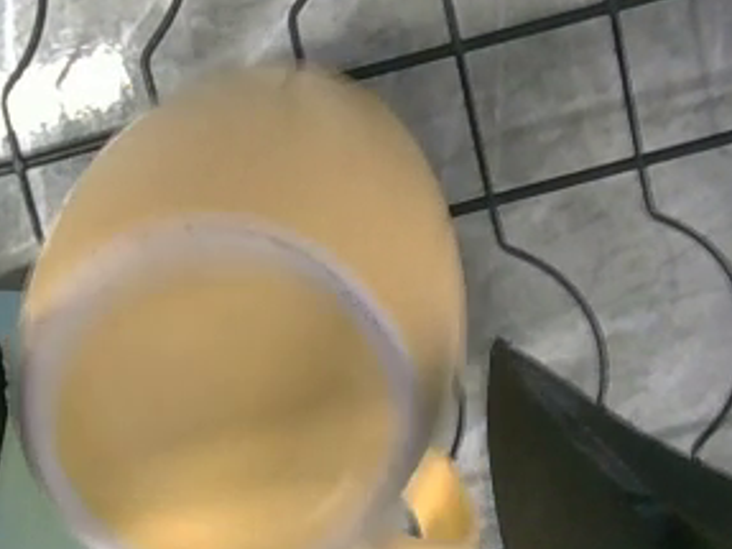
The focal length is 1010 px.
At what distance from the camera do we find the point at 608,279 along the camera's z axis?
0.270 metres

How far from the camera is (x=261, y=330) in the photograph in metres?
0.135

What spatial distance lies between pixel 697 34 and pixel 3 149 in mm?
179

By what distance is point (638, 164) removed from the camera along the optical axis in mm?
262

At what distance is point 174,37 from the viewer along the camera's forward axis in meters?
0.249

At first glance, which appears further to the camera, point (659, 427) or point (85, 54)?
point (659, 427)

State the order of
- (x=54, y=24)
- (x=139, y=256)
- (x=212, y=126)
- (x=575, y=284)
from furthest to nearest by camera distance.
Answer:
(x=575, y=284)
(x=54, y=24)
(x=212, y=126)
(x=139, y=256)

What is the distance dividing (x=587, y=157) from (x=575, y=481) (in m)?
0.168

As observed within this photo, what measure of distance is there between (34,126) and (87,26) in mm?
29

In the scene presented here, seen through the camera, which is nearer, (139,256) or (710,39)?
(139,256)

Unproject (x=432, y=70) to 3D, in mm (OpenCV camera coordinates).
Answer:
(16, -52, 254)

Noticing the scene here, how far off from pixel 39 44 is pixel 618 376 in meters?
0.176

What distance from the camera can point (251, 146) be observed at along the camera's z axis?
0.151 meters

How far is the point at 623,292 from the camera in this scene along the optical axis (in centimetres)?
27.1

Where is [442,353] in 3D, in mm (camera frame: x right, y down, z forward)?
(11, 12, 150)

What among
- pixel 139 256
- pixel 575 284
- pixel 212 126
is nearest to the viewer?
pixel 139 256

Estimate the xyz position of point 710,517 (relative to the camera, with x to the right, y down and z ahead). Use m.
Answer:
(0.029, 0.020, 0.088)

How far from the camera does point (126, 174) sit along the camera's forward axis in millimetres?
145

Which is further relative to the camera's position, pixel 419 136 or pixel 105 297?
pixel 419 136

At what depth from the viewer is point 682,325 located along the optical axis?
0.274 meters

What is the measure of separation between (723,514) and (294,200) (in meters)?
0.073

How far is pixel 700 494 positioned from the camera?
94 millimetres

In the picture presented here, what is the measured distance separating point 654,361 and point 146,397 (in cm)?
17.6
